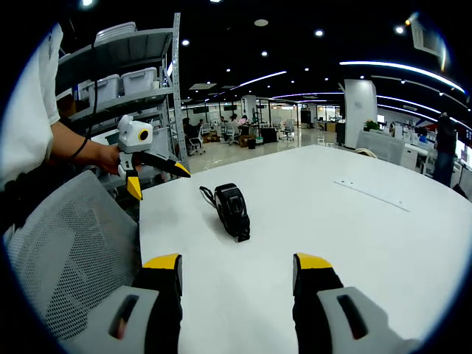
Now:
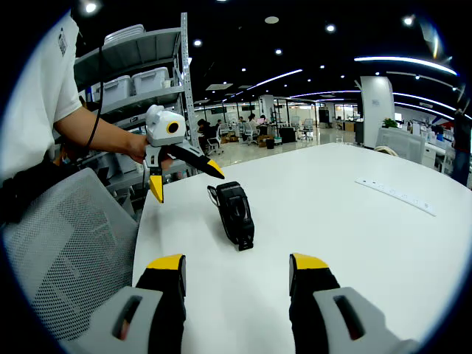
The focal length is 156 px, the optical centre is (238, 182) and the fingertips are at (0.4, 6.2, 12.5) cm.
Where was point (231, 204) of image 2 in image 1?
[231, 202]
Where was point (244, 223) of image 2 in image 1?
[241, 218]
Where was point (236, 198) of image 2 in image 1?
[235, 197]
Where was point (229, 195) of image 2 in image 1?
[229, 195]
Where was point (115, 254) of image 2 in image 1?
[121, 252]
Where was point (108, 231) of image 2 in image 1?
[109, 232]
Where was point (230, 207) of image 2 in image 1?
[230, 205]
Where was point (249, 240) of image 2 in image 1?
[247, 232]
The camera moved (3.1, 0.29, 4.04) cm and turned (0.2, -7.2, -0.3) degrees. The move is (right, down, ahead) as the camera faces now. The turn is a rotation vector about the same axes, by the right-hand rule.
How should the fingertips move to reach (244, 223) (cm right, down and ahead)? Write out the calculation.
Same point in image 1: (241, 218)
Lens distortion: small
Without the rotation = (241, 218) rotated by (-0.2, 7.2, 0.3) degrees = (261, 219)
Parallax in x = 261 - 244 = 17 px
Pixels from centre = 261 - 238 = 23 px
Depth = (focal length * move right - pixels from centre * move ahead) / parallax = (156 * 3.1 - 23 * 4.04) / 17 = (483.6 - 92.92) / 17 = 390.68 / 17 = 23.0 cm
Right of the camera = (x - centre x) * depth / focal length = (244 - 238) * 23.0 / 156 = 0.9 cm
Down from the camera = (y - centre y) * depth / focal length = (223 - 182) * 23.0 / 156 = 6.0 cm
Offset = (right, down, depth) - fingertips = (0.9, 6.0, 23.0) - (0.4, 6.2, 12.5) = (0.5, -0.2, 10.5) cm
Would the fingertips close on that exact spot? no
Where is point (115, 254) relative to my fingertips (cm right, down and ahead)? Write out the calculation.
Same point in image 1: (121, 252)
Lens distortion: too large to triangulate
Depth ≈ 19.3 cm
Right of the camera ≈ -22.1 cm
Down from the camera ≈ 12.8 cm
Offset = (right, down, depth) - fingertips = (-22.1, 12.8, 19.3) - (0.4, 6.2, 12.5) = (-22.5, 6.6, 6.8) cm
Would the fingertips close on that exact spot? no
